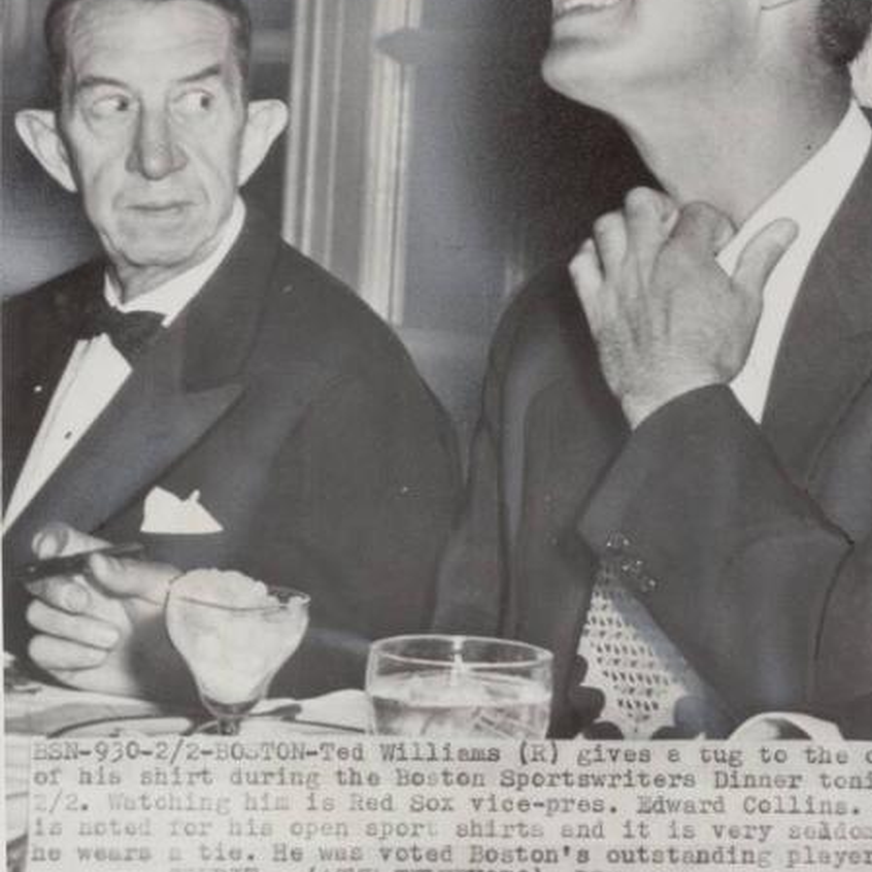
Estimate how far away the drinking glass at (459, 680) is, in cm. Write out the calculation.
Endpoints: (364, 683), (552, 690)
Real size ≈ 14.4 cm
Size in the image = √((552 - 364)² + (690 - 683)²) = 188 px
Focal length ≈ 1860 px
Depth = focal length · real size / size in the image = 1860 · 14.4 / 188 = 142.5 cm
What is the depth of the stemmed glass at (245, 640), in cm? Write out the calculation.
Endpoints: (234, 571), (234, 732)
Real size ≈ 12.4 cm
Size in the image = 732 - 571 = 161 px
Depth = focal length · real size / size in the image = 1860 · 12.4 / 161 = 143.3 cm
